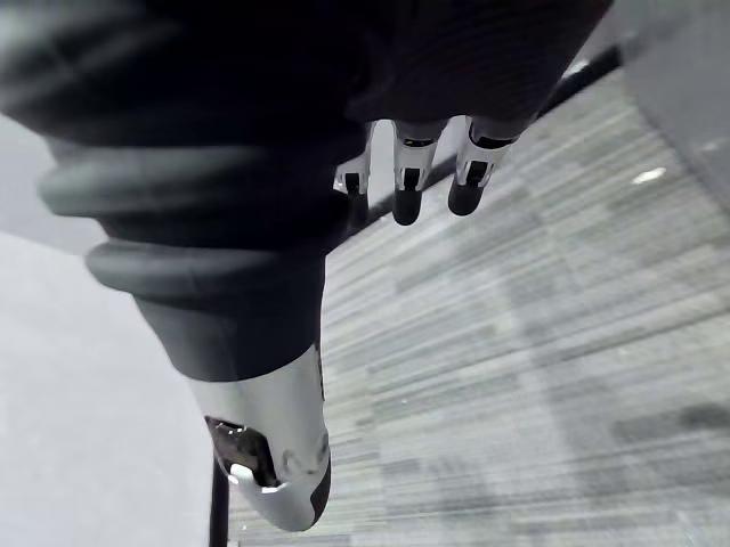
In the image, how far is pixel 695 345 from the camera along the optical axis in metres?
0.477

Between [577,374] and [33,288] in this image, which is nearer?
[577,374]

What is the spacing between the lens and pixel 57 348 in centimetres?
76.8

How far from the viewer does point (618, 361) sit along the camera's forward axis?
1.730 ft

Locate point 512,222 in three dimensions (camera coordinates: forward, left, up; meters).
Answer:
(0.717, -0.325, 0.130)

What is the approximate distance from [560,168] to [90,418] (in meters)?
1.135

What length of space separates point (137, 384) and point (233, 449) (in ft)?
3.161

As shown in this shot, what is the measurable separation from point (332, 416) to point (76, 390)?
1.899 ft

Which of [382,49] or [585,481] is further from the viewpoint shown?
[585,481]

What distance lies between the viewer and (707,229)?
1.681ft

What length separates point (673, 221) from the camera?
54.5 cm

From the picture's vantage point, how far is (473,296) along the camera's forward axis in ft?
2.355

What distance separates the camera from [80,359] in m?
0.789

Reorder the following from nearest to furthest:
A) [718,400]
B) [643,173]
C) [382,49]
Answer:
[382,49] < [718,400] < [643,173]

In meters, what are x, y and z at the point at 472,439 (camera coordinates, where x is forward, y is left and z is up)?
(0.625, -0.212, -0.281)

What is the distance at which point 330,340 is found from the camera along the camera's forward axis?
3.098 feet

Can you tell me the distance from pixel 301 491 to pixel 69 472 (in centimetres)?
90.4

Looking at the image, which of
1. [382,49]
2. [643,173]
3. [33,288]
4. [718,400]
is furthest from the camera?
[33,288]

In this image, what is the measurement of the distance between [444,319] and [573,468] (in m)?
0.335

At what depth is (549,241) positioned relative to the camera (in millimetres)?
657

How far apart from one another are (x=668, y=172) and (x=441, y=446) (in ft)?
2.027

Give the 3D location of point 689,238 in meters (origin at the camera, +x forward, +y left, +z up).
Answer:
(0.523, -0.513, 0.071)

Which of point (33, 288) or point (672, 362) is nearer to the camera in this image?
point (672, 362)
